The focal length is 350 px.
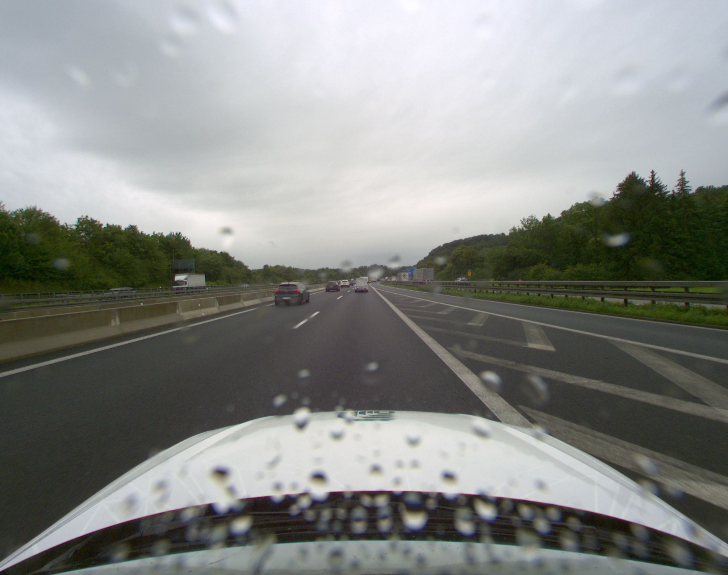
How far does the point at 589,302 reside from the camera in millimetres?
16997

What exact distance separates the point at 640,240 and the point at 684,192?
31.0 ft

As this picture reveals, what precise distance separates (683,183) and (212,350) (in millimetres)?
75137

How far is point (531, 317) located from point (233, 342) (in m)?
10.7

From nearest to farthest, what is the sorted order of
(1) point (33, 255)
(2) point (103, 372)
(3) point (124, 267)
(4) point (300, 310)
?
(2) point (103, 372) < (4) point (300, 310) < (1) point (33, 255) < (3) point (124, 267)

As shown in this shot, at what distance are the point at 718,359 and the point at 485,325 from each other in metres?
5.43

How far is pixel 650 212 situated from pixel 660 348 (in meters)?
65.8

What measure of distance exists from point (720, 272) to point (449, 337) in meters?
67.0

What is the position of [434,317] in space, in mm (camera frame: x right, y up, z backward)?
(2836, -1180, -14369)

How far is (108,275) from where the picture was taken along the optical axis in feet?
201

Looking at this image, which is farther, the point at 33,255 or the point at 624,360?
the point at 33,255

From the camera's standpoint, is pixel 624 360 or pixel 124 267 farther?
pixel 124 267

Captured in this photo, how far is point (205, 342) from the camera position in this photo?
29.1 ft

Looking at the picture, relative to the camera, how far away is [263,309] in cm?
1898

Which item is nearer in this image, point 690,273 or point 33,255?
point 33,255

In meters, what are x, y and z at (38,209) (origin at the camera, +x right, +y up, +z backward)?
(-49.68, 11.76, -52.83)

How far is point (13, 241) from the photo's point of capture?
3971cm

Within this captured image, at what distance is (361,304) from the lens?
22202mm

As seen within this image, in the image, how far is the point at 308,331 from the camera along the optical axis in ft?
34.9

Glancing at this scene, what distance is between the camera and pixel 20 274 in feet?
153

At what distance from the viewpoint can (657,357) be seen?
654cm

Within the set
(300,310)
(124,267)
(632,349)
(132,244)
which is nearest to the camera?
(632,349)

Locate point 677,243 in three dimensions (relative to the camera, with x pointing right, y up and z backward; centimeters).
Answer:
(4856, 674, -5471)
